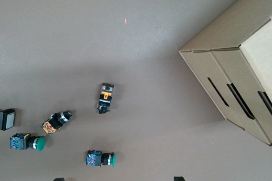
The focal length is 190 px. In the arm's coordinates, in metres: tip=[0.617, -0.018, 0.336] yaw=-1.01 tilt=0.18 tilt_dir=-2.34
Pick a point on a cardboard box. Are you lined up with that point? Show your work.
Cardboard box: pixel (245, 74)
Going straight down, the gripper lands at: (120, 99)
Gap right in the image ≈ 0.179 m
Gap up in the image ≈ 0.081 m
Image right, in the arm's axes = (cos(yaw), sin(yaw)) = (cos(-1.01), sin(-1.01)) = (0.532, -0.847)
Image up, in the arm's axes = (-sin(yaw), cos(yaw)) = (0.847, 0.532)
Move = gap right * image right + gap up * image up = 0.179 * (0.532, -0.847) + 0.081 * (0.847, 0.532) = (0.164, -0.109) m
New position = tip + move = (0.617, -0.018) + (0.164, -0.109) = (0.781, -0.127) m
Length of the move = sqrt(0.164^2 + (-0.109)^2) = 0.197 m
Lined up (within 0.02 m)? 0.197 >= 0.02, so no
